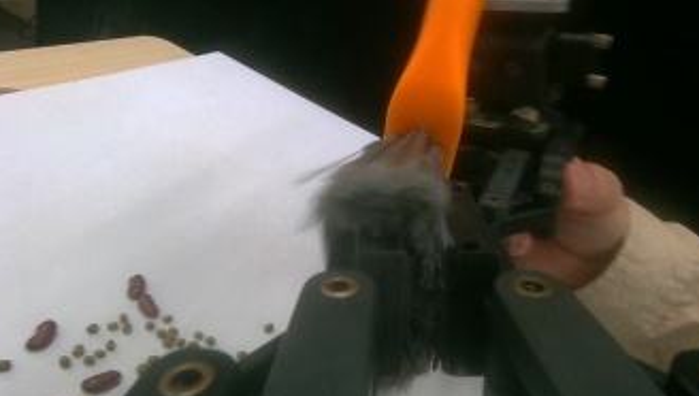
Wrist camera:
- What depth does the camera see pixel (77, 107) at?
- about 0.391 metres
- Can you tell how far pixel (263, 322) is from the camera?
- about 0.281 metres
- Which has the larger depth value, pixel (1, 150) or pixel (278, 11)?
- pixel (278, 11)
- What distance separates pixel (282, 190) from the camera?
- about 0.395 metres
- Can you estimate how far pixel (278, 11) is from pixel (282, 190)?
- about 0.739 metres
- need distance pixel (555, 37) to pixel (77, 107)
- about 0.376 metres
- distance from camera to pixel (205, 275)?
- about 0.295 metres
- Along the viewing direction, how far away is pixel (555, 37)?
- about 0.177 metres
